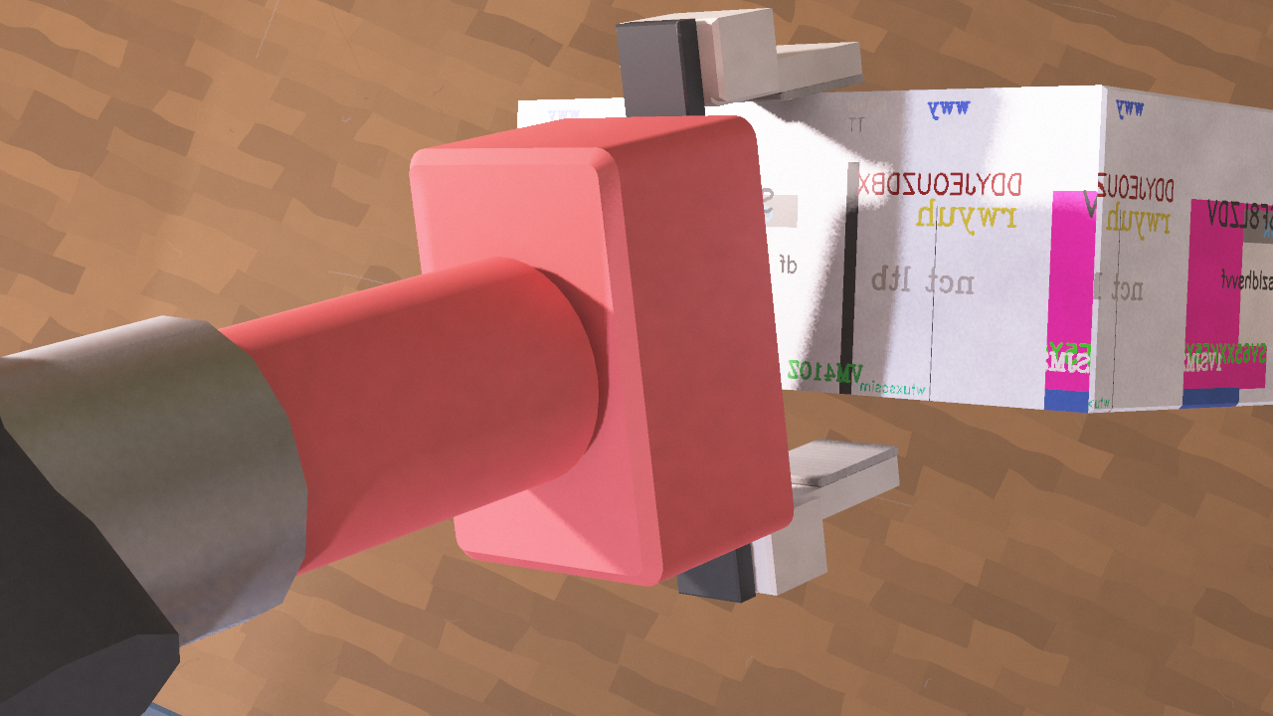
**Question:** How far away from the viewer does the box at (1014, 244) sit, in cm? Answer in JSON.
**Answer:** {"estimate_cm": 48.7}

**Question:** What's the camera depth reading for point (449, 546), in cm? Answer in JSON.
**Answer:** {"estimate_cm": 147.1}

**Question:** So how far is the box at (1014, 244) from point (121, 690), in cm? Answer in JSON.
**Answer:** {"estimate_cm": 21.0}

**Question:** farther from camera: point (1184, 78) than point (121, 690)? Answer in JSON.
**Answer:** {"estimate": true}

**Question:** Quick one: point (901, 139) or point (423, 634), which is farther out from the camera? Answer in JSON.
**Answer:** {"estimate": "point (423, 634)"}

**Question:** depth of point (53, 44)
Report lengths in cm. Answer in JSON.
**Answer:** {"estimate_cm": 155.7}

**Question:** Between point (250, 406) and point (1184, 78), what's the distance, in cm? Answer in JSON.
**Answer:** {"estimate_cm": 124.1}

